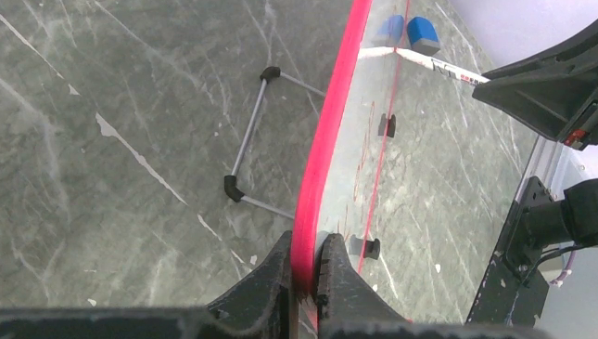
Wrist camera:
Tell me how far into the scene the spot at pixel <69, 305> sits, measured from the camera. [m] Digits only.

0.283

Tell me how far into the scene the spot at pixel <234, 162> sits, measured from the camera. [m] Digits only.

0.383

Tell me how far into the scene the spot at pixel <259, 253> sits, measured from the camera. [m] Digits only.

0.366

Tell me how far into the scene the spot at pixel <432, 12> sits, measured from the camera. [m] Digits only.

0.657

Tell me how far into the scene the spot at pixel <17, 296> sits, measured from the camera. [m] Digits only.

0.271

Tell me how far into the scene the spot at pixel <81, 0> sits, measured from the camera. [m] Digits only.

0.359

